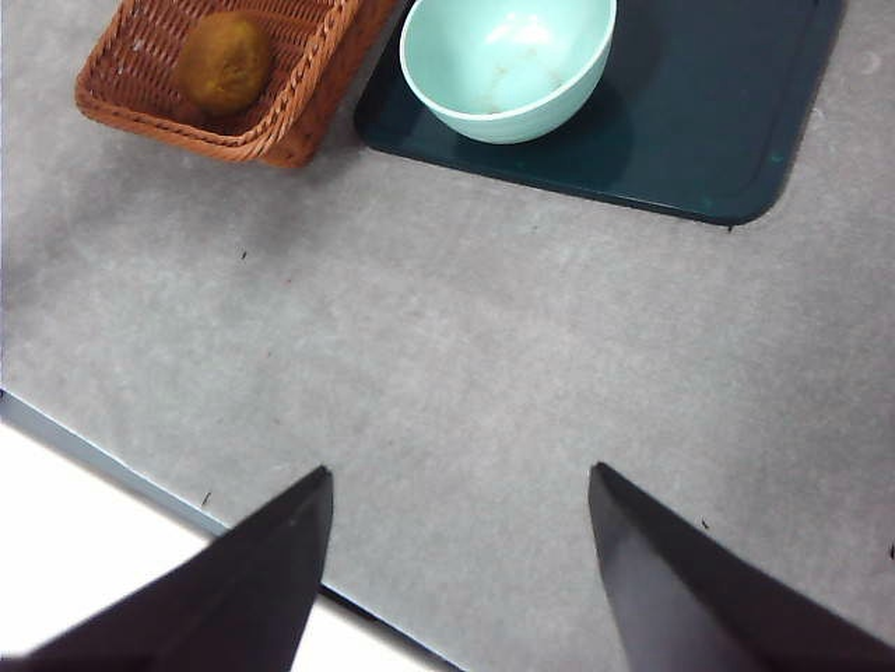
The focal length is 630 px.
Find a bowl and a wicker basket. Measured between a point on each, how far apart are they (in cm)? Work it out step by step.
Bowl: pixel (501, 69), depth ≈ 39.7 cm
Wicker basket: pixel (322, 38), depth ≈ 38.0 cm
Gap across the image ≈ 10.9 cm
Depth gap = 39.7 - 38.0 = 1.7 cm
Distance = √(gap across the image² + depth gap²) = √(10.9² + 1.7²) = 11.0 cm
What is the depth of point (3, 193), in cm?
52.0
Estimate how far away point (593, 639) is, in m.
0.287
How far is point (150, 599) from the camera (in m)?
0.077
